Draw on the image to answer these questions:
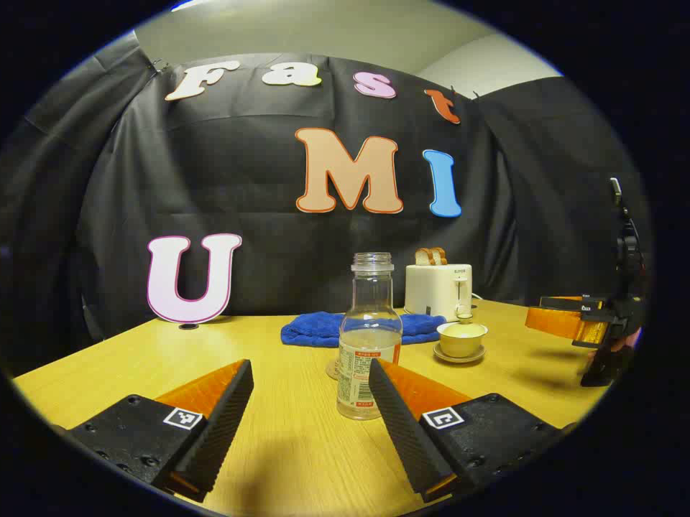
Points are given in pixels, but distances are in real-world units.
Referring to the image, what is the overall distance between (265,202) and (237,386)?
1.911ft

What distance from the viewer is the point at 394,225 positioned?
0.688m

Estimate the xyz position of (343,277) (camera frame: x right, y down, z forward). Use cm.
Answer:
(-0.4, 6.1, 65.0)

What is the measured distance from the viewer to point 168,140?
1.665 ft

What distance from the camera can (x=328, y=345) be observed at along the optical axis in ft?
1.302

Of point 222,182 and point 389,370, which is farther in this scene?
point 222,182

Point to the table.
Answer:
(290, 460)

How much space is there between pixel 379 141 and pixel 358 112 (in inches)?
6.14

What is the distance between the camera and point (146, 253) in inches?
19.52

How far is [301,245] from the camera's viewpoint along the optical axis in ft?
2.037

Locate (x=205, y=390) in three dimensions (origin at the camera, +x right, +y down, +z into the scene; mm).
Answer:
(-68, 78, 82)

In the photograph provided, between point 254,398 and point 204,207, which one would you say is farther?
point 204,207

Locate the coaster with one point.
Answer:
(333, 370)

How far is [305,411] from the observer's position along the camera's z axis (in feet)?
0.645

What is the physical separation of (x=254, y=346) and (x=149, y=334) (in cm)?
26.4

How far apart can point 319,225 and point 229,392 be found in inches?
22.66

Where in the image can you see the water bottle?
[368, 337]

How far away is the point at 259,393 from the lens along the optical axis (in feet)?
0.733

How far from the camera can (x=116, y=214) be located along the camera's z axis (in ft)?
1.507
